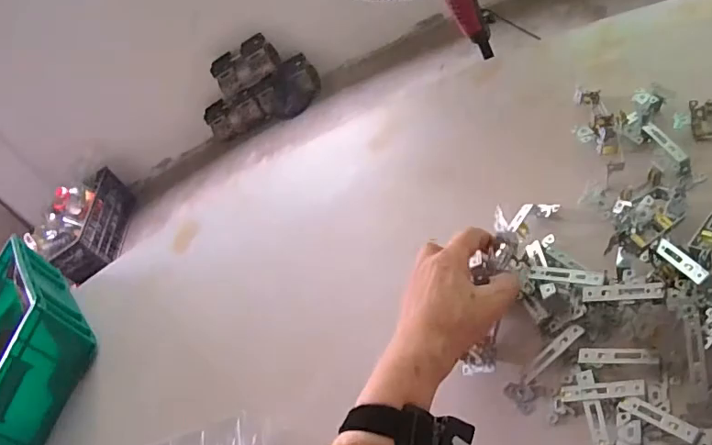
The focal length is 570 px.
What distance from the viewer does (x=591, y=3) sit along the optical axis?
2.043 m

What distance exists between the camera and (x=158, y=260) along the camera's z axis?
90.8cm

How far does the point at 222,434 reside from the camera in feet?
1.853

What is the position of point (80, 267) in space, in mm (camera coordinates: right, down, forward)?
(-1495, 164, 2770)

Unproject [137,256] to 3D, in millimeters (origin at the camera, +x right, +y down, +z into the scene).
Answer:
(-390, 43, 951)

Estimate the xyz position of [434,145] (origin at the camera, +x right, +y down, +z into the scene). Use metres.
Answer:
(0.101, -0.102, 0.742)

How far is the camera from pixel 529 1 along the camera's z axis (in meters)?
2.214

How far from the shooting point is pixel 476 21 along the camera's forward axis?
1066 millimetres

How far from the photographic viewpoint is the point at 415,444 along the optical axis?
1.176 ft

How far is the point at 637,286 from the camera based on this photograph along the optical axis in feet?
1.370

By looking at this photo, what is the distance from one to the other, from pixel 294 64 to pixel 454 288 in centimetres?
236.5

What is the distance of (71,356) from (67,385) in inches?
2.07

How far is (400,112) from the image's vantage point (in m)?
0.839

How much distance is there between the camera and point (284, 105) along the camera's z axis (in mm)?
2682
